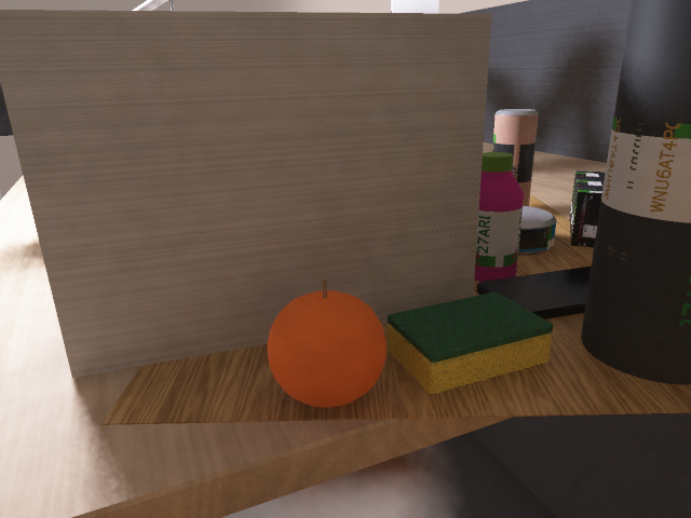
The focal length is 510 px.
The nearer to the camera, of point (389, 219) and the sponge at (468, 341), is the sponge at (468, 341).
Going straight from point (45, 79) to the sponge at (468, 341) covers 28 centimetres.
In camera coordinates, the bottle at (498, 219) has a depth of 45 centimetres.
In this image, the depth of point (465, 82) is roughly 36 centimetres.
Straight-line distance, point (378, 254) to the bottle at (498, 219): 13 centimetres.
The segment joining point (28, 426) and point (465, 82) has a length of 35 centimetres.
